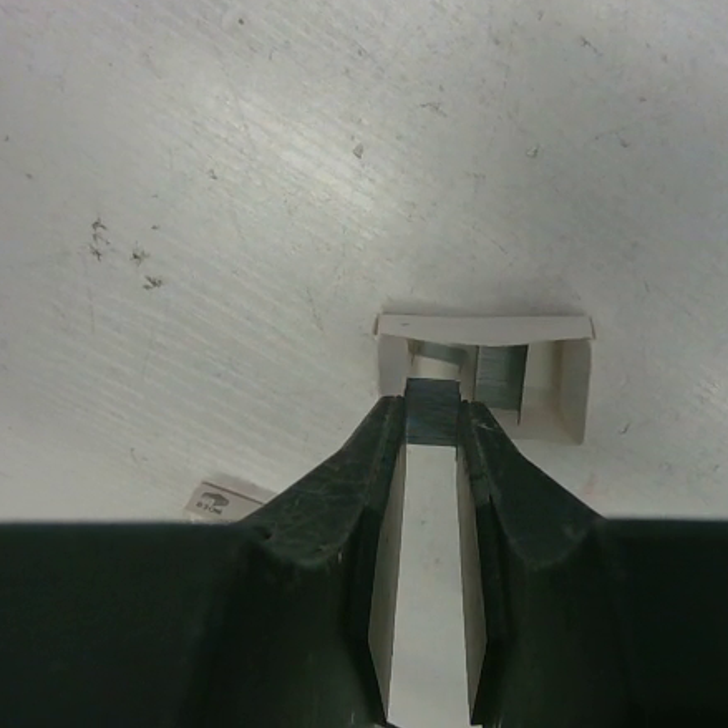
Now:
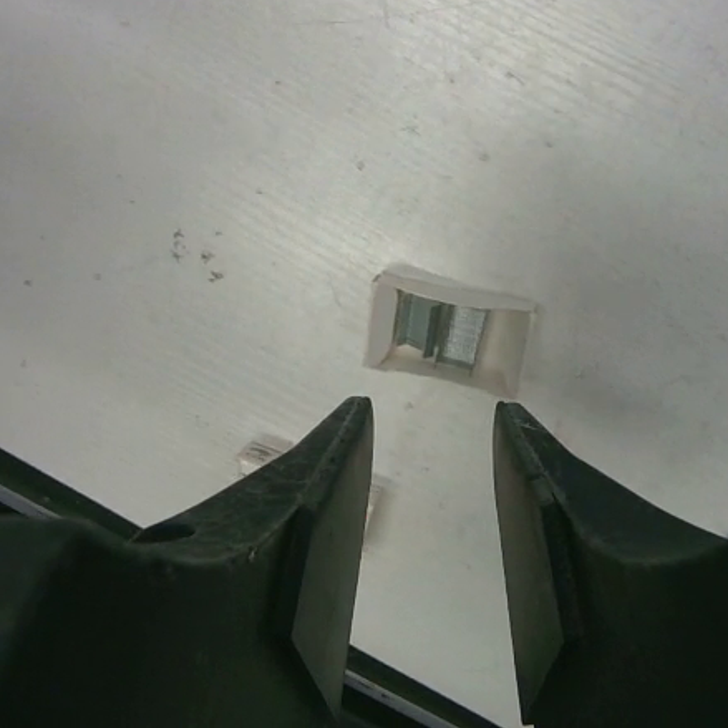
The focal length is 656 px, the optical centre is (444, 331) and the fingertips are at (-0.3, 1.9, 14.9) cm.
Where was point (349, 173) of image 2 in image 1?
[341, 160]
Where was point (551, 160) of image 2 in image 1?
[625, 165]
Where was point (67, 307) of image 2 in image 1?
out of view
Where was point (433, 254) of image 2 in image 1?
[455, 278]
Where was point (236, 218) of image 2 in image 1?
[180, 209]
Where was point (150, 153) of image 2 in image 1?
[52, 109]
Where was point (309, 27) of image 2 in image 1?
out of view
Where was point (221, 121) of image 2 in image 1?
[157, 73]
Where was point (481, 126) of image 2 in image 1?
[533, 111]
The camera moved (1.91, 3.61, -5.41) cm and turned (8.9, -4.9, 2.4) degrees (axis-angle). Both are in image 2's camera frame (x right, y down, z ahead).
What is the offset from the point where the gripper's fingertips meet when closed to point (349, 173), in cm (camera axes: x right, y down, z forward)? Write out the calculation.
Same point in image 1: (341, 160)
Lens distortion: small
Without the rotation = (341, 160) rotated by (-8.9, 4.9, -2.4) degrees = (395, 270)
Disparity in y = 270 - 173 = 97 px
Pixels from centre = 270 - 331 = -61 px
Depth = (focal length * move down - pixels from centre * move ahead) / disparity = (656 * 3.61 - (-61) * (-5.41)) / 97 = (2368.16 - 330.01) / 97 = 2038.15 / 97 = 21.0 cm
Right of the camera = (x - centre x) * depth / focal length = (349 - 444) * 21.0 / 656 = -3.0 cm
Down from the camera = (y - centre y) * depth / focal length = (173 - 331) * 21.0 / 656 = -5.1 cm
From the fingertips = (right, down, depth) - fingertips = (-3.0, -5.1, 21.0) - (-0.3, 1.9, 14.9) = (-2.7, -7.0, 6.1) cm
Between the fingers? no
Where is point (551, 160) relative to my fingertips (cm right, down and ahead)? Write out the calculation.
Same point in image 1: (625, 165)
Lens distortion: small
Without the rotation = (625, 165) rotated by (-8.9, 4.9, -2.4) degrees = (676, 259)
Disparity in x = 676 - 551 = 125 px
Pixels from centre = 676 - 444 = 232 px
Depth = (focal length * move right - pixels from centre * move ahead) / disparity = (656 * 1.91 - 232 * (-5.41)) / 125 = (1252.96 - (-1255.12)) / 125 = 2508.08 / 125 = 20.1 cm
Right of the camera = (x - centre x) * depth / focal length = (551 - 444) * 20.1 / 656 = 3.3 cm
Down from the camera = (y - centre y) * depth / focal length = (160 - 331) * 20.1 / 656 = -5.2 cm
From the fingertips = (right, down, depth) - fingertips = (3.3, -5.2, 20.1) - (-0.3, 1.9, 14.9) = (3.6, -7.1, 5.2) cm
Between the fingers? no
